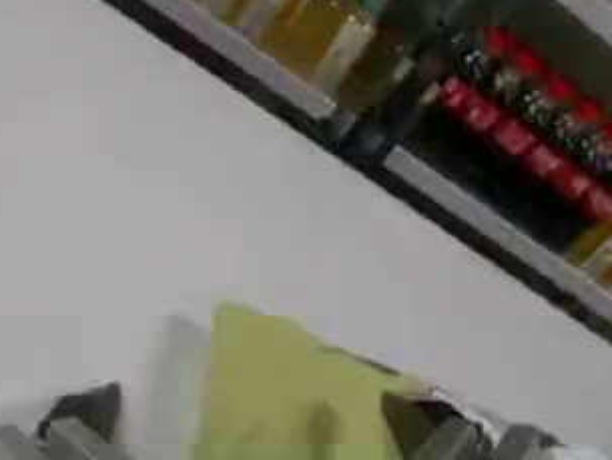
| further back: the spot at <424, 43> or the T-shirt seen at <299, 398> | the spot at <424, 43> |
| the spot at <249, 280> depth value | 14 inches |
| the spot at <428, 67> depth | 40 inches |
